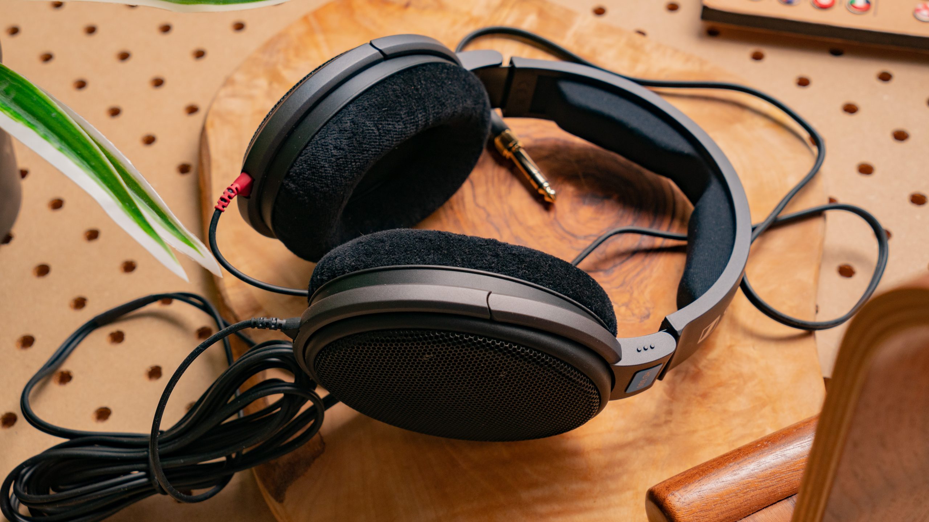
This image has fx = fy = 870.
**If you measured the left ear cup at 465,259 with a tape, what would you get along its longest side?
a: 3.1 cm b: 1.8 cm c: 9.1 cm d: 5.3 cm**
c

**Is it the left ear cup at 465,259 or the gold plated connector at 524,162 that's farther from the camera?
a: the left ear cup b: the gold plated connector**
b

**Depth of the padded headband at 651,150 from the viewer?
a: 71.1 cm b: 18.8 cm c: 36.6 cm**
c

